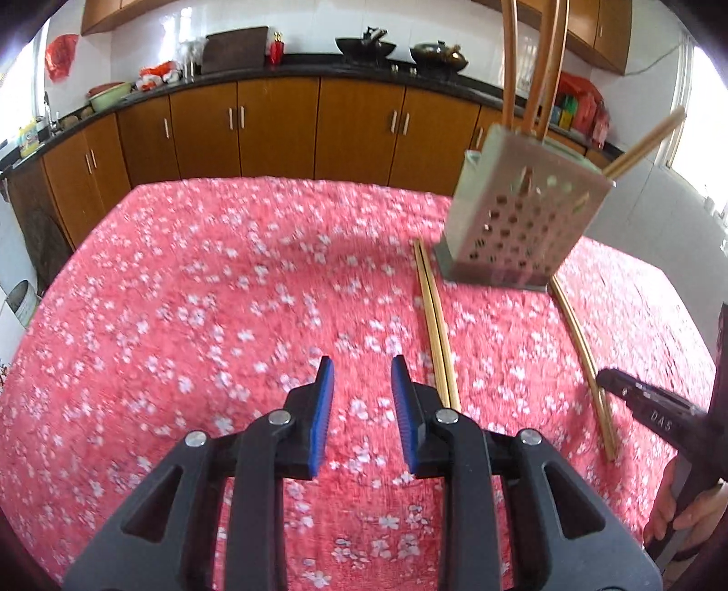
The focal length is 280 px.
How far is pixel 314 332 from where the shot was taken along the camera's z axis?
0.192 meters

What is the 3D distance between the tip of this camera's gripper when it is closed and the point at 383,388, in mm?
48

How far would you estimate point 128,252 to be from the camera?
0.715ft

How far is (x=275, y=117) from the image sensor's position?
1048mm

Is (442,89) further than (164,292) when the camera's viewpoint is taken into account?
Yes

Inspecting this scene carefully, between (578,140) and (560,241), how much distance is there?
5.404ft

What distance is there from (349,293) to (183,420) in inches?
6.06

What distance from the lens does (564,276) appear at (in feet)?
0.953

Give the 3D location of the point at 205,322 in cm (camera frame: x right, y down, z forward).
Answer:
(-11.6, 1.9, 18.3)

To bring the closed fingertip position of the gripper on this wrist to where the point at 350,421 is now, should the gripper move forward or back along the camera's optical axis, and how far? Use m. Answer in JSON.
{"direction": "forward", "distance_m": 0.022}

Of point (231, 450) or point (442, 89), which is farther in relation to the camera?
point (442, 89)

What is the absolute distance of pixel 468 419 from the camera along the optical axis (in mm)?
74

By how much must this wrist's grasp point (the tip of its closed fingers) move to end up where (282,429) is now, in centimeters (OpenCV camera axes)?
(-2.3, 0.3, -6.0)

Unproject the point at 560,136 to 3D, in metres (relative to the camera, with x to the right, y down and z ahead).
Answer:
(1.115, -0.907, 1.088)

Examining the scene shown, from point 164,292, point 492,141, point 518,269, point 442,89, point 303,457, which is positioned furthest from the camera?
point 442,89

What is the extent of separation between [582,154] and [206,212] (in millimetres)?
1909

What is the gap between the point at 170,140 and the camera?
3.345ft

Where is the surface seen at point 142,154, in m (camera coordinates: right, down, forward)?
(-1.223, -0.788, 1.030)

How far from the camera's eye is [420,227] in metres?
0.301

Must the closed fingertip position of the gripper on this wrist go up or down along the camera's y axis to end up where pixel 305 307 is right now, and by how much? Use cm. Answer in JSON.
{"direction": "up", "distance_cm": 2.7}

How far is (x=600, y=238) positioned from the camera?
1.452 m

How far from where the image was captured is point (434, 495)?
0.125 meters

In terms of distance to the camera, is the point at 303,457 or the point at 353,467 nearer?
the point at 303,457

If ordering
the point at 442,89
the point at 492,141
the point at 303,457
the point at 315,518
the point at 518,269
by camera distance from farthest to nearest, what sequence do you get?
1. the point at 442,89
2. the point at 518,269
3. the point at 492,141
4. the point at 315,518
5. the point at 303,457

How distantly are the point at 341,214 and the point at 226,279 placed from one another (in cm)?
14.5

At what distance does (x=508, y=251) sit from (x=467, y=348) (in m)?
0.097

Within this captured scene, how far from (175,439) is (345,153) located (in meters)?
1.353
